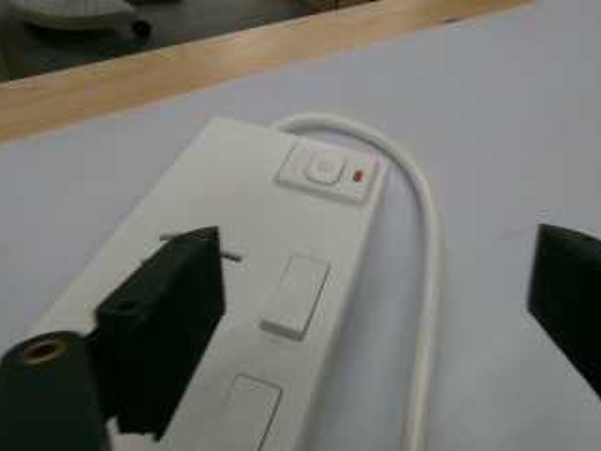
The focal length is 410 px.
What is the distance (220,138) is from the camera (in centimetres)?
18.3

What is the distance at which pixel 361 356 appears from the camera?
14.6 cm

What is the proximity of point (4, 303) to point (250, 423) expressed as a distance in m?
0.111

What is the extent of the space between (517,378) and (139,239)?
0.143 metres

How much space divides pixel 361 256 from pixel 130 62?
24.8 cm

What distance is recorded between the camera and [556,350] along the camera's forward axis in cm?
14.6

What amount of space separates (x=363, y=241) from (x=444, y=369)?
5.4 cm

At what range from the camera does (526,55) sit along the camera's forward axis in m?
0.285

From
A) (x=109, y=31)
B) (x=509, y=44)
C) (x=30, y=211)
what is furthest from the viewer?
(x=109, y=31)

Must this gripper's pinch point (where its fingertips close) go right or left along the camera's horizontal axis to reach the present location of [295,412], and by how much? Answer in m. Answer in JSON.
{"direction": "left", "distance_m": 0.020}

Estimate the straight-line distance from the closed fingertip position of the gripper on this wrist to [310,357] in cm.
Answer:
3.6

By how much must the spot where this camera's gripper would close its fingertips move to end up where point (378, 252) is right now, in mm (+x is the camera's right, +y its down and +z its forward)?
(15, 4, 62)

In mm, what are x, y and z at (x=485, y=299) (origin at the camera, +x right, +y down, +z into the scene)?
(75, 30, 160)

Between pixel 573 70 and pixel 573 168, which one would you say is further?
pixel 573 70

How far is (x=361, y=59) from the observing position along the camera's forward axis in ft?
0.894

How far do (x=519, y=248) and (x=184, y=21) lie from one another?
1.727 m

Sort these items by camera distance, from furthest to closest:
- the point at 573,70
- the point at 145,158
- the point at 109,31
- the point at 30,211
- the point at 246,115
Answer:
the point at 109,31 > the point at 573,70 > the point at 246,115 > the point at 145,158 > the point at 30,211

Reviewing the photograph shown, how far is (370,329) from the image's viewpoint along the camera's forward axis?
0.499 feet

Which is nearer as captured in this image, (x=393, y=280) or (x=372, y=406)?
(x=372, y=406)

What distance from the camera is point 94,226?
7.17 inches

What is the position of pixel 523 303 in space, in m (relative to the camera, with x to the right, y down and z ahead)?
(0.091, 0.032, 0.159)

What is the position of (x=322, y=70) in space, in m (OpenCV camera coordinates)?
(0.014, -0.100, 0.262)

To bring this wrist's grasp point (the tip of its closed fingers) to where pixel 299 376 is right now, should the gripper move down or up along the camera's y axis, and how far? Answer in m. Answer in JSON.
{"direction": "down", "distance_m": 0.036}

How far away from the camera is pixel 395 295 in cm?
16.1

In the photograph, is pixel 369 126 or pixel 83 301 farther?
pixel 369 126

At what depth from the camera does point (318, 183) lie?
0.162 meters

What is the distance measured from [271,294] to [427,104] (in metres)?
0.170
